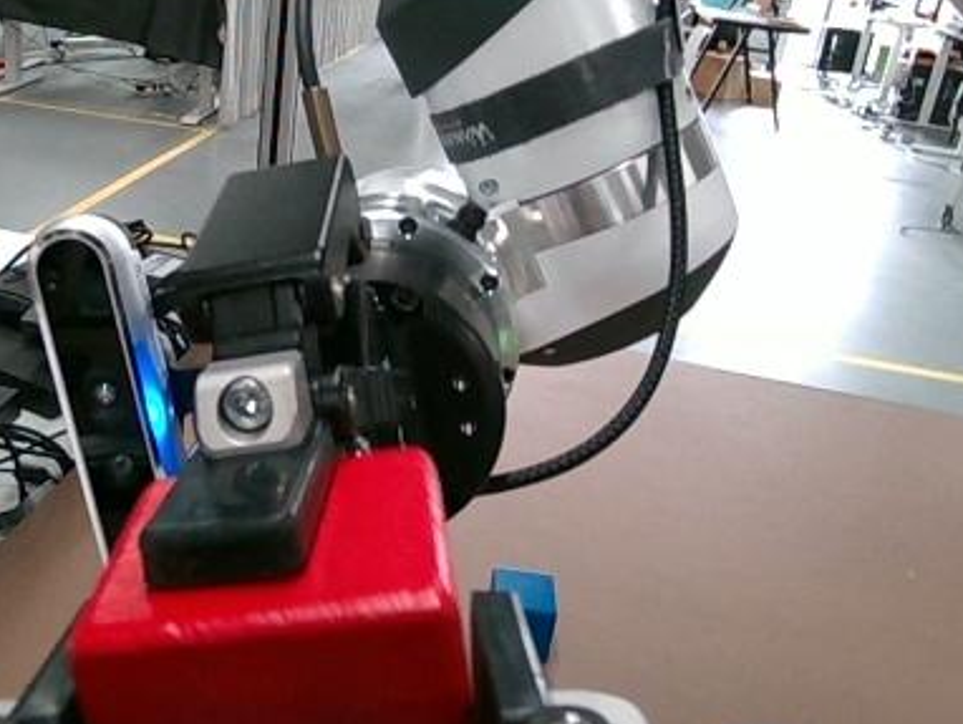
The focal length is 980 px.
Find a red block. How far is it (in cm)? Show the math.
Location: (283, 720)
Edges: (82, 707), (465, 649)
Size in the image = sqrt((465 - 82)^2 + (707 - 649)^2) = 387 px
Actual size: about 4.8 cm
Depth = focal length * actual size / size in the image = 980 * 4.8 / 387 = 12.2 cm
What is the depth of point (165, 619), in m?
0.119
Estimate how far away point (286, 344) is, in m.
0.192
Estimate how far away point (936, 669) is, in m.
0.835
